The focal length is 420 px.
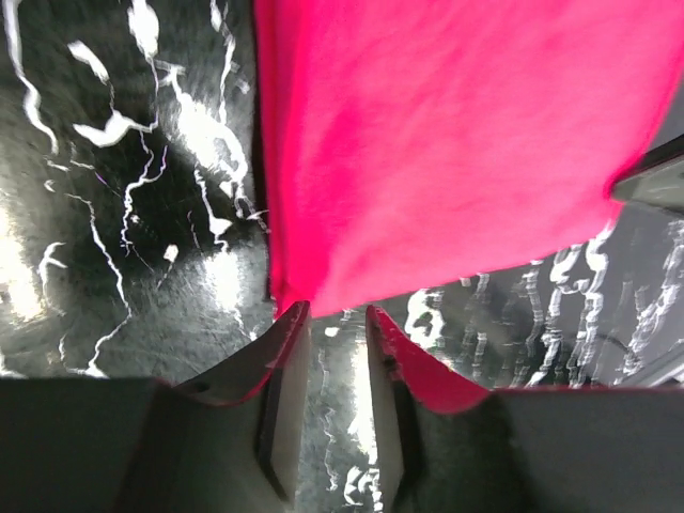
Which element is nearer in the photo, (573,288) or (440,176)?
(440,176)

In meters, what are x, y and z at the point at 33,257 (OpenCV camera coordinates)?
(-0.104, -0.001, 0.138)

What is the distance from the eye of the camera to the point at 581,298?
334mm

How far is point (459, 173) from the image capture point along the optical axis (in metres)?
0.188

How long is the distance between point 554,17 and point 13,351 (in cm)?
25.4

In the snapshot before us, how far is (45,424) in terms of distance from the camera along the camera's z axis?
3.3cm

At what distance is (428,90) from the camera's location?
169mm

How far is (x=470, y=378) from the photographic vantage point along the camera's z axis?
0.969 ft

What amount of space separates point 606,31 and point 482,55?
0.254 ft

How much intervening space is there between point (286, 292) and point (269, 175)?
0.162ft

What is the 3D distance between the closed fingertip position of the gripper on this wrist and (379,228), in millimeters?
46

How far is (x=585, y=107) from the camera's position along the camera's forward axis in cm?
21.0

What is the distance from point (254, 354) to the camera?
0.315 feet

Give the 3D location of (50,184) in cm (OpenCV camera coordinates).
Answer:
(-9.4, -2.4, 13.3)

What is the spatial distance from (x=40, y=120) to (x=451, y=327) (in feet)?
0.748

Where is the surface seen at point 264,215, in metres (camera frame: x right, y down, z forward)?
(-0.033, -0.019, 0.173)

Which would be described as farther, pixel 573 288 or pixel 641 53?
pixel 573 288

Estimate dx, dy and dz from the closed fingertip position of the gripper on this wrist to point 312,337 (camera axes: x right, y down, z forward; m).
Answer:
(-0.014, 0.019, 0.061)

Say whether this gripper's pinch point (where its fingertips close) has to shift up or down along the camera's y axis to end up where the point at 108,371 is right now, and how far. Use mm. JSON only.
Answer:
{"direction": "down", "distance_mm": 25}

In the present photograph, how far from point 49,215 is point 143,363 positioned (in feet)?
0.226

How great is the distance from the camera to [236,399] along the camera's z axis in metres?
0.066

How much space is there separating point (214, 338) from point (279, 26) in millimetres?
127

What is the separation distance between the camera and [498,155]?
0.196 metres

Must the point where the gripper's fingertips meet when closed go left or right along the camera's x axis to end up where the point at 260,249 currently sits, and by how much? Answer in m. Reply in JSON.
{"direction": "left", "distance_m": 0.034}

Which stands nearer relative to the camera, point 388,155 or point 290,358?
point 290,358

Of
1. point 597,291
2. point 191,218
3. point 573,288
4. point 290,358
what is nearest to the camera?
point 290,358

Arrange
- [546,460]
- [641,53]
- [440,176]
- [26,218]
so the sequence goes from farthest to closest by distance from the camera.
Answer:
[641,53] > [440,176] > [26,218] > [546,460]
